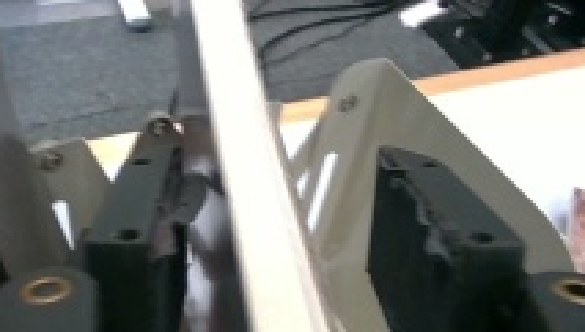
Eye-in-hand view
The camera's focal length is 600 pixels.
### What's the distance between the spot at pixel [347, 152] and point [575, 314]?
It's about 0.232 m.

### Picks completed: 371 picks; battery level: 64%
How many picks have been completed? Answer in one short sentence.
371 picks have been completed.

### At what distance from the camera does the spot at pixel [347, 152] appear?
0.301 m or so.

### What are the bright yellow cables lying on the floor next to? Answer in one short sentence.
The cables on the floor are black, not bright yellow.

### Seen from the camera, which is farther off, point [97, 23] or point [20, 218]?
Point [97, 23] is the more distant one.

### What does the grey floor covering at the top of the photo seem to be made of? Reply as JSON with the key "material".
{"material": "carpet"}

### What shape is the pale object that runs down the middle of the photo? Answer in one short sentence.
It looks like a long, narrow, straight strip.

